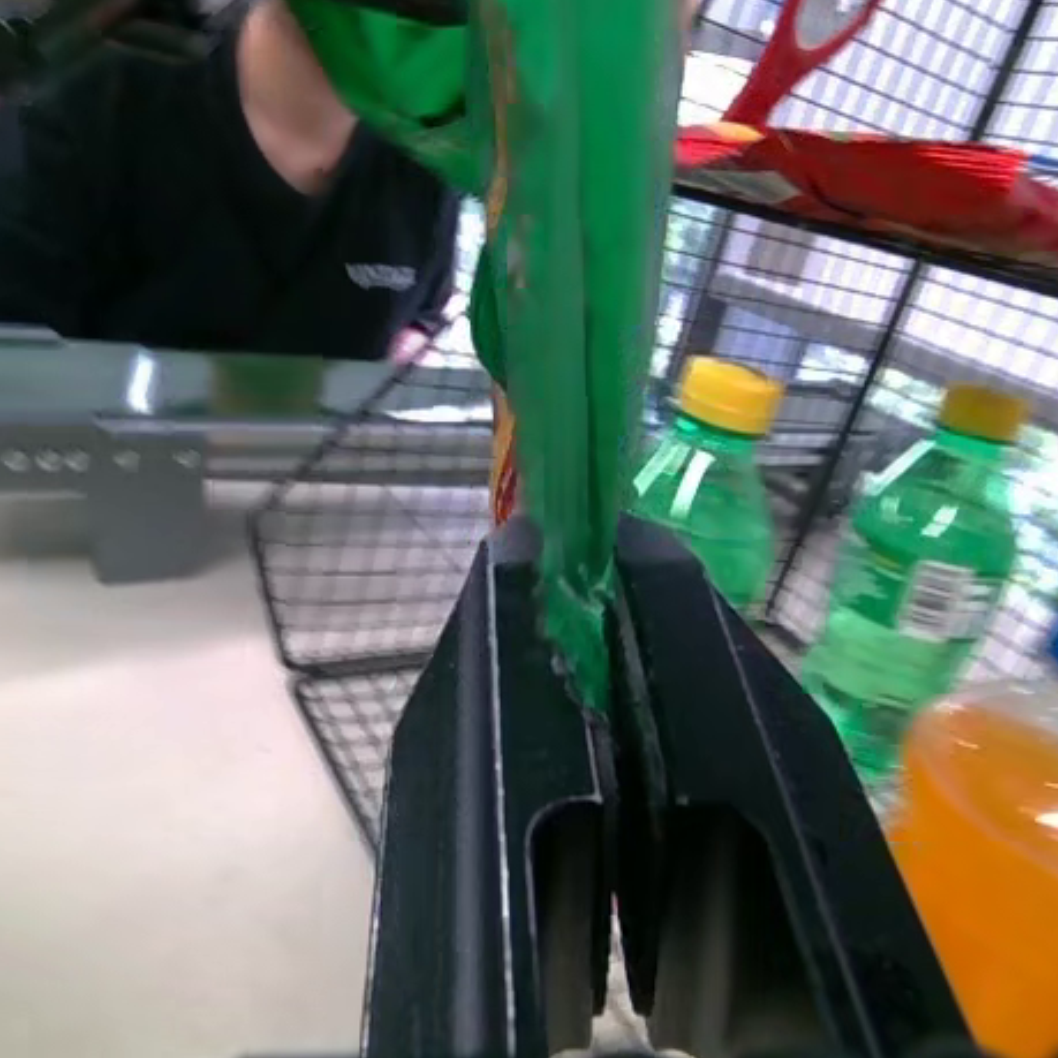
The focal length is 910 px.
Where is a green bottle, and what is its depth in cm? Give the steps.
Location: (923, 568)
Edges: (842, 550), (991, 612)
Size in pixels = √((991 − 842)² + (612 − 550)²) = 161 px
Physical size ≈ 5.4 cm
Depth = focal length × physical size / size in pixels = 910 × 5.4 / 161 = 30.5 cm
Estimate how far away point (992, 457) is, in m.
0.307
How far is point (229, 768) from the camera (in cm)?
28.9
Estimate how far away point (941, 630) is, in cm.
31.5
